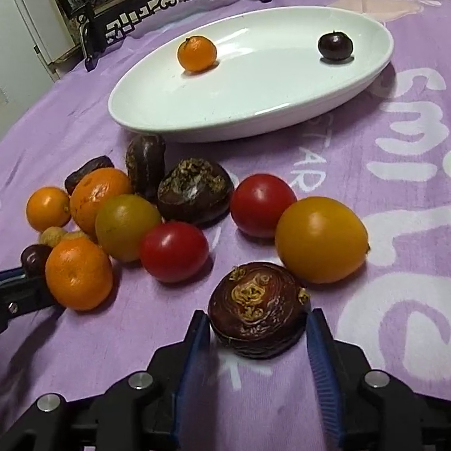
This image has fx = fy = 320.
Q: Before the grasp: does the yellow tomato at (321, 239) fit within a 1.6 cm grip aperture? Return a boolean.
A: false
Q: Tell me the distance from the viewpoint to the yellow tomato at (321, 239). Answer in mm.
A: That's 118 mm.
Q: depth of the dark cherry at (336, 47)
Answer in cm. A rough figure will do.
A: About 23 cm.
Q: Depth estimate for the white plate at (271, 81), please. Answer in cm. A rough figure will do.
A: It's roughly 25 cm from the lens.
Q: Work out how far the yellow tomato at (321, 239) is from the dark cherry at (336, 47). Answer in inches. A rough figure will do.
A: About 8 in apart.
